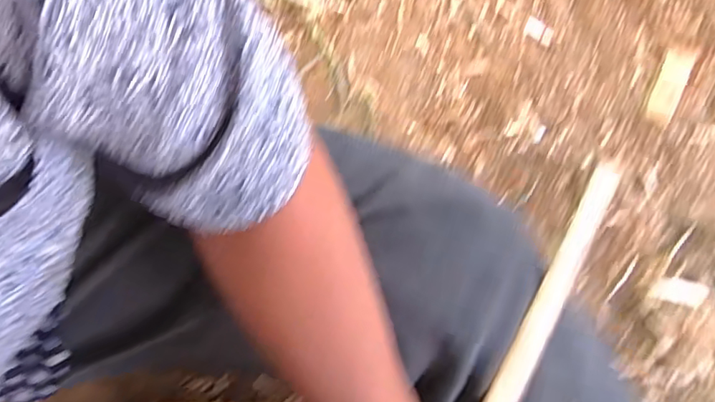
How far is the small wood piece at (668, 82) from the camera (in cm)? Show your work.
Edge pixels: (685, 48), (655, 123)
Physical span: about 9.9 cm
Span in the image = sqrt((685 - 655)^2 + (123 - 48)^2) = 81 px
Focal length: about 550 px
Depth = focal length * physical span / span in the image = 550 * 9.9 / 81 = 67.2 cm
